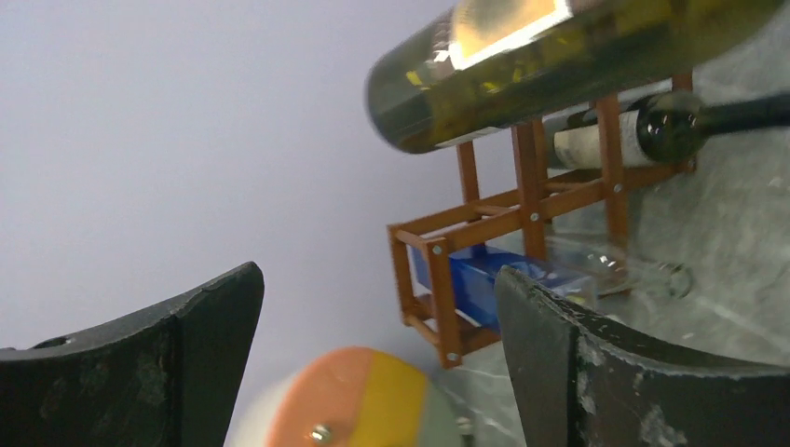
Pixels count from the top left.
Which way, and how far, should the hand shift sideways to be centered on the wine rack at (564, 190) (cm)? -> Right: 18.9 cm
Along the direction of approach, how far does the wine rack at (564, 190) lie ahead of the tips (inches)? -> 8.9 in
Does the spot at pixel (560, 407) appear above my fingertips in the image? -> No
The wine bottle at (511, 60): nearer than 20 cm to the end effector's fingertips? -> Yes
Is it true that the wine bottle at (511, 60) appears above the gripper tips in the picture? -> Yes
